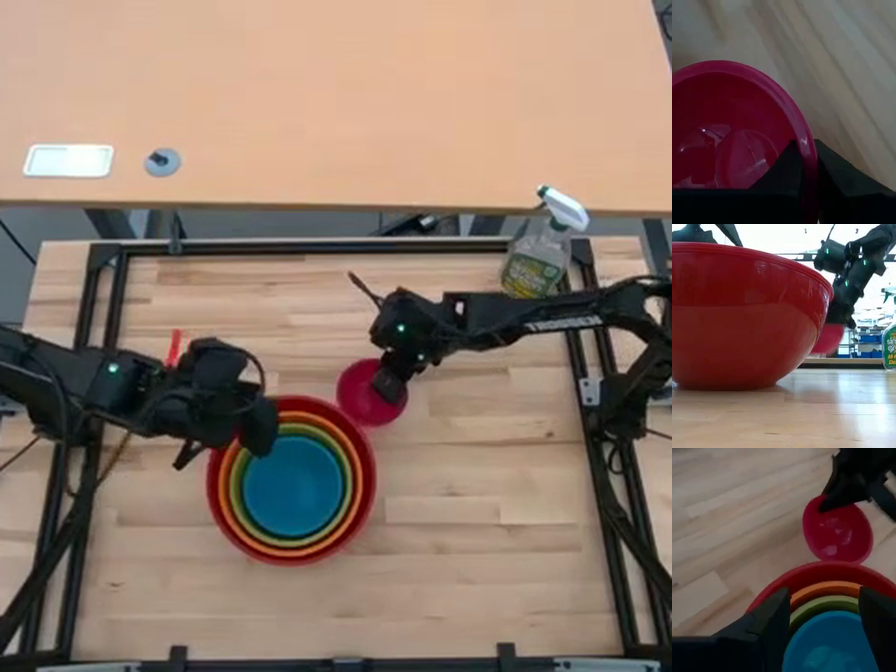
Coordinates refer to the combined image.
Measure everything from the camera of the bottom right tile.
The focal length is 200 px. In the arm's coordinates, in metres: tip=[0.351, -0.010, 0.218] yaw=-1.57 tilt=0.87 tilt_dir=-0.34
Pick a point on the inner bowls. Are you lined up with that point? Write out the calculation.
Inner bowls: pixel (823, 606)
Where the gripper would land if lowered vertically: (761, 637)
Error right in the image ≈ 0.062 m
Error up in the image ≈ 0.032 m
Image right, in the arm's axes = (cos(yaw), sin(yaw)) = (cos(-1.57), sin(-1.57)) = (0.001, -1.000)
Image up, in the arm's axes = (-sin(yaw), cos(yaw)) = (1.000, 0.001)
Move = error right × image right + error up × image up = 0.062 × (0.001, -1.000) + 0.032 × (1.000, 0.001) = (0.032, -0.062) m
New position = tip + move = (0.351, -0.010) + (0.032, -0.062) = (0.383, -0.072) m
Distance to move = √(0.032² + (-0.062)²) = 0.070 m
Lined up (within 0.02 m)? 0.070 ≥ 0.02, so no
